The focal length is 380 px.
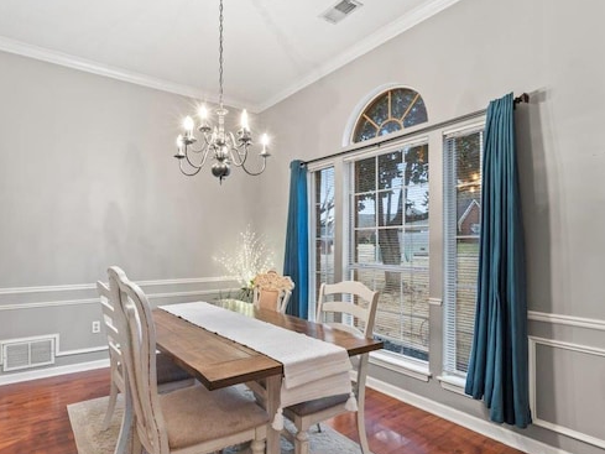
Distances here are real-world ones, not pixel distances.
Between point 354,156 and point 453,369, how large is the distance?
198 centimetres

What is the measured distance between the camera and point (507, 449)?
7.87ft

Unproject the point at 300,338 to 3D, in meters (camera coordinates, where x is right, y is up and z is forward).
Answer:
(-0.02, -0.60, 2.01)

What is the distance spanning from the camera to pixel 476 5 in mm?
2769

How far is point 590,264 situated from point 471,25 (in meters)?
1.74

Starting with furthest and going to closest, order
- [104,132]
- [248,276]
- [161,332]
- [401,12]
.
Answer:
[248,276] → [104,132] → [401,12] → [161,332]

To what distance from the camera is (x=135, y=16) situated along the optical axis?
2.95m

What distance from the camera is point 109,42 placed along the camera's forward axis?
3.30 meters

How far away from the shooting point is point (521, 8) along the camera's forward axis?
8.40 feet

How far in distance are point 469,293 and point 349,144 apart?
68.1 inches

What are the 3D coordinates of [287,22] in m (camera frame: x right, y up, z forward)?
(-0.13, 1.66, 3.15)

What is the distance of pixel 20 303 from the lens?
3.20 meters

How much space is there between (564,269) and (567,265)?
2 cm

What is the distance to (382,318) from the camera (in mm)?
3443

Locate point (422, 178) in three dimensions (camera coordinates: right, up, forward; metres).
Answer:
(0.95, 0.38, 3.16)

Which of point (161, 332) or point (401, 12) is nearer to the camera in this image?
point (161, 332)

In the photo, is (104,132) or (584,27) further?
(104,132)

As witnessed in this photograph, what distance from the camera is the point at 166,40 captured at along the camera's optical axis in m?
3.32

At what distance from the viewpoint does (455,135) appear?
2929 mm

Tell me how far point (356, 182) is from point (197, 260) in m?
2.04

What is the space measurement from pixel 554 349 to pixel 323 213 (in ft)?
7.65

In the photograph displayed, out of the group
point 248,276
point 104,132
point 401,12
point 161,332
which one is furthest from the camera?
point 248,276

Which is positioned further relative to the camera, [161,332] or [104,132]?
[104,132]
